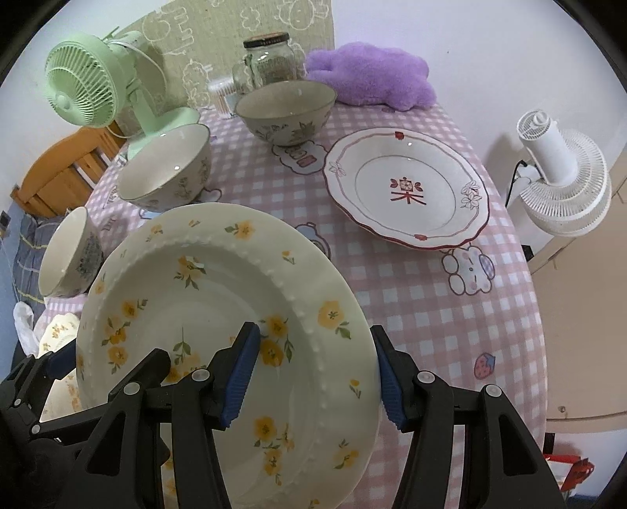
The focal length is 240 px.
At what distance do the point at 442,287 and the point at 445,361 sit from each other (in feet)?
0.216

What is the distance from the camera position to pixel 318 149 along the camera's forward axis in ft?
0.940

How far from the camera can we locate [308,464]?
0.079 metres

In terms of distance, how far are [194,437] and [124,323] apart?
129 millimetres

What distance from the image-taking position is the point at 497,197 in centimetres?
23.6

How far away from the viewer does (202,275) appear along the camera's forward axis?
0.442ft

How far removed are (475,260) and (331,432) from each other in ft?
0.691

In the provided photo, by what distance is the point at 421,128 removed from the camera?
0.304 metres

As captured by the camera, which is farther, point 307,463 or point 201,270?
point 201,270

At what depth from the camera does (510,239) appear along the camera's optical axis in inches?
8.21

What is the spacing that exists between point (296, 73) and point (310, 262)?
375mm

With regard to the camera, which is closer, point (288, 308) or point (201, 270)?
point (288, 308)

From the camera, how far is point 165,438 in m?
0.101

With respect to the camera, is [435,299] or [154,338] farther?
[435,299]

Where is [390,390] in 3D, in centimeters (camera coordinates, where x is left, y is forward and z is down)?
(-2.9, 7.7, 4.5)

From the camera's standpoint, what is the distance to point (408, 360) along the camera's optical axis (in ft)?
0.278

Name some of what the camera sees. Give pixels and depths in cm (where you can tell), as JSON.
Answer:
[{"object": "white fan", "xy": [564, 184]}, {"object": "red-rimmed plate", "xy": [408, 192], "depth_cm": 23.8}]

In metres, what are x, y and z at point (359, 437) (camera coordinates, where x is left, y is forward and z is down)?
(-0.020, 0.080, 0.069)
